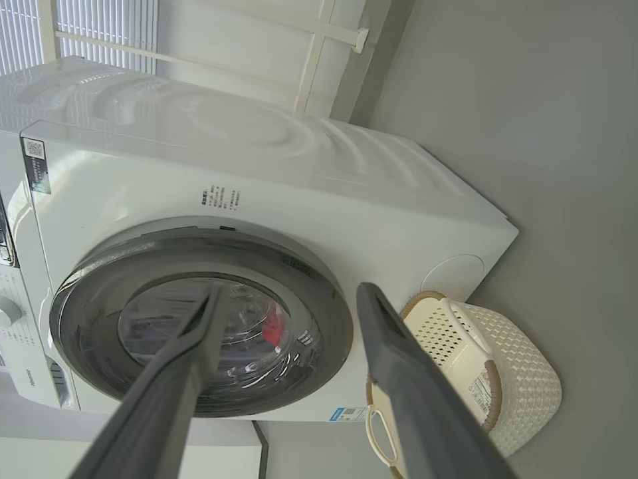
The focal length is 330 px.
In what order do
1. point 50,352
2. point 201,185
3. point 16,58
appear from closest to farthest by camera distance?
point 201,185 < point 50,352 < point 16,58

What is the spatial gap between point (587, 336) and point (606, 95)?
318mm

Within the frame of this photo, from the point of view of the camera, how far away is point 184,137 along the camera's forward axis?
1.425ft

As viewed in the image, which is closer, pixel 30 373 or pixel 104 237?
pixel 104 237

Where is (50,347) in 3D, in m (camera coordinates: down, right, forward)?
(0.186, -0.459, 0.503)

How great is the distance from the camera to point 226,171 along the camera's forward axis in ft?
1.287

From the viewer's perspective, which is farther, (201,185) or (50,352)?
(50,352)

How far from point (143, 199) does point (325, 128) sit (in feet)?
1.339

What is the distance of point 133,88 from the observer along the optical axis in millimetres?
541

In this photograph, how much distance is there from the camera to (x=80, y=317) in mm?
429

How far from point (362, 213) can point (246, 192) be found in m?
0.160

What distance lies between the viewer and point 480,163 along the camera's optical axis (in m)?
0.668

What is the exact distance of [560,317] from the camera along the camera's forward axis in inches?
18.92

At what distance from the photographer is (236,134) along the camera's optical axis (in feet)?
1.639

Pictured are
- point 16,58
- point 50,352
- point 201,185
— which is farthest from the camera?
point 16,58

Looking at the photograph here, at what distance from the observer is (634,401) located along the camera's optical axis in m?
0.385

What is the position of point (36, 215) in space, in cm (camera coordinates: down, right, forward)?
(-3.1, -36.1, 37.3)

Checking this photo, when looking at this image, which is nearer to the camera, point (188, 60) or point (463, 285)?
point (463, 285)

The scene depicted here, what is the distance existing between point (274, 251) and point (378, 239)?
0.524 ft

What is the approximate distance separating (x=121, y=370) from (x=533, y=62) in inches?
34.58

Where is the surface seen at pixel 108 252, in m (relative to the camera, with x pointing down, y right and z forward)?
(0.016, -0.262, 0.379)

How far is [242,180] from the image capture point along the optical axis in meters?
0.396

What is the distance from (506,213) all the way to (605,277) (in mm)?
185
